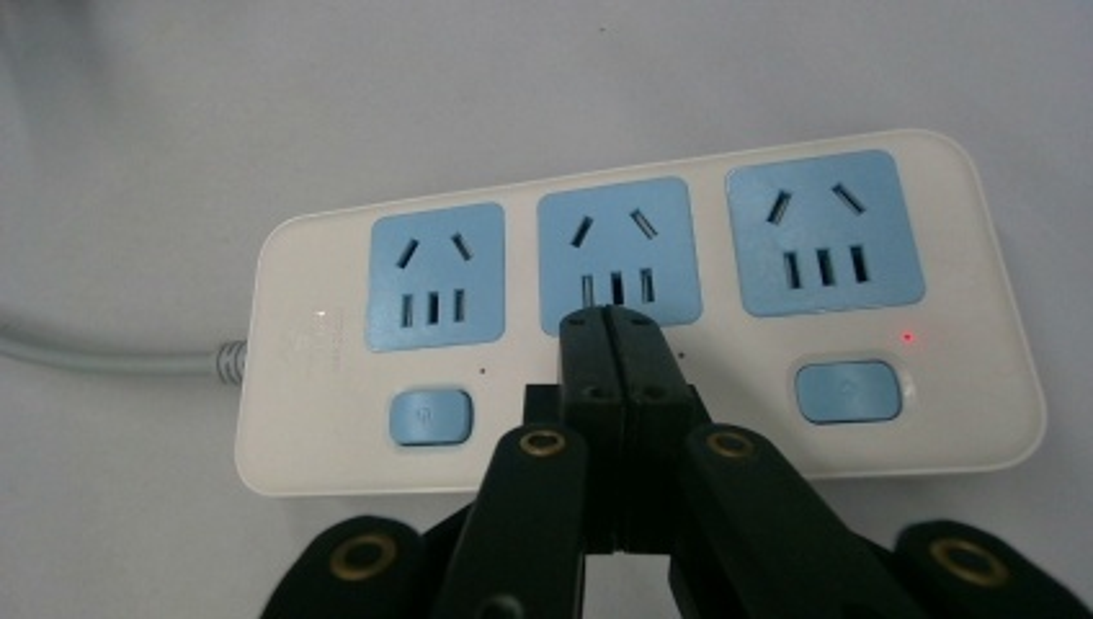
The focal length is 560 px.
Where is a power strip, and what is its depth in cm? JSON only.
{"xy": [805, 259], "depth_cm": 11.3}
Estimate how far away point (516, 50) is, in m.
0.182
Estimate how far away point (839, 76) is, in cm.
15.4
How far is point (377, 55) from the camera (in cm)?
19.6
